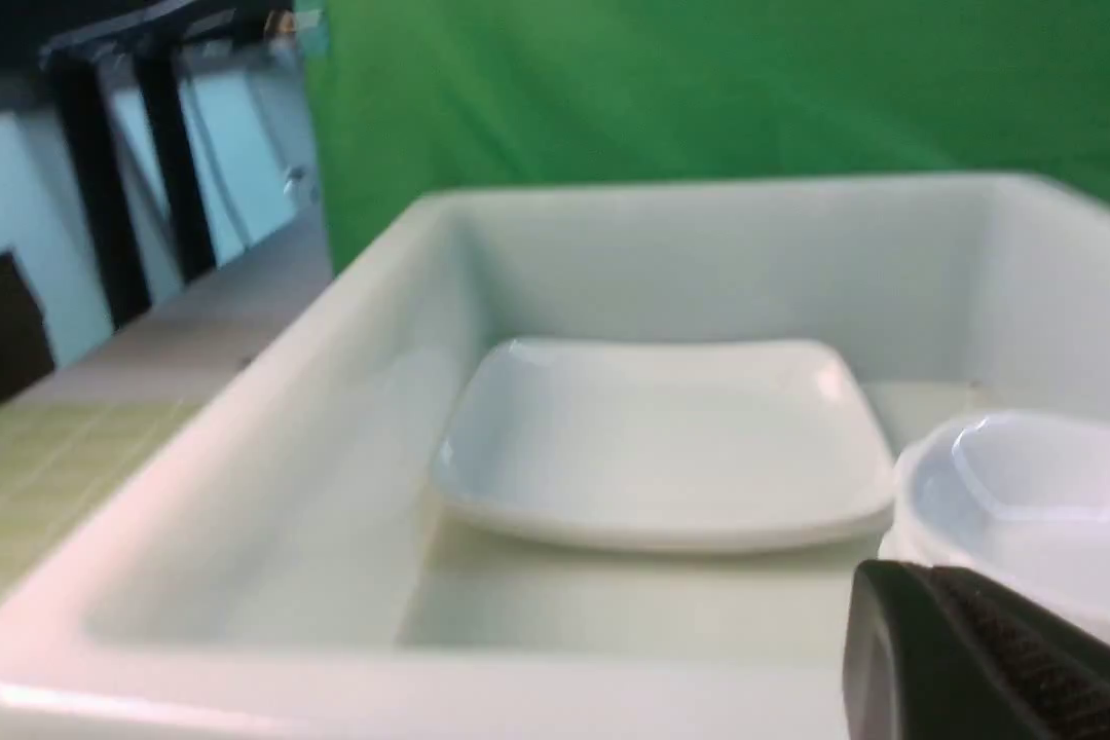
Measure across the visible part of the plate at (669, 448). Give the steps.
Real size ~ 23.4 cm
Opposite edges: (442, 443), (887, 447)
Size in the image = sqrt((887 - 442)**2 + (447 - 443)**2) = 445 px
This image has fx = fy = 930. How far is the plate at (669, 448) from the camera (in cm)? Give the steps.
Distance = focal length * real size / size in the image = 930 * 23.4 / 445 = 48.9 cm
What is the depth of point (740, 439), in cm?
52.3
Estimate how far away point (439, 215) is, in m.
0.569
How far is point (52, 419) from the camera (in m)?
0.606
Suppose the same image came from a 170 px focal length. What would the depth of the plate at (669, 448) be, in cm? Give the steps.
Distance = focal length * real size / size in the image = 170 * 23.4 / 445 = 8.9 cm
